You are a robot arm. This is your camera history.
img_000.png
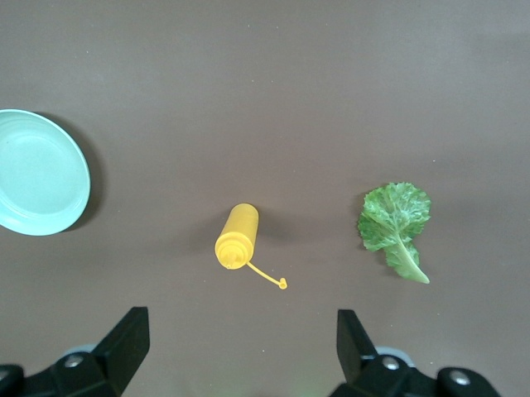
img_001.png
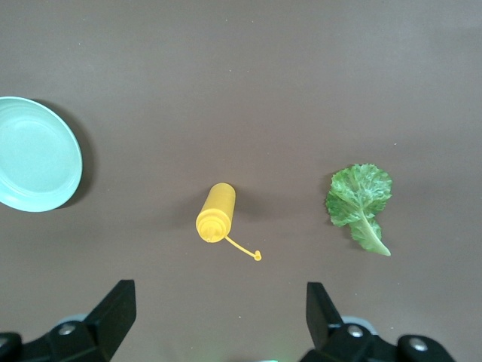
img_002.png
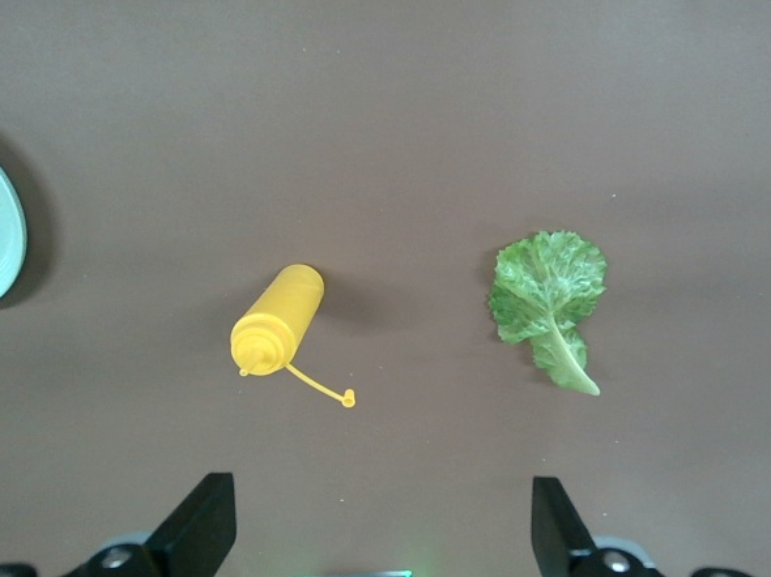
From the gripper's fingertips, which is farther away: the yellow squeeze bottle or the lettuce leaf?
the lettuce leaf
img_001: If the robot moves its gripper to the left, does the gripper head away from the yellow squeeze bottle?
no
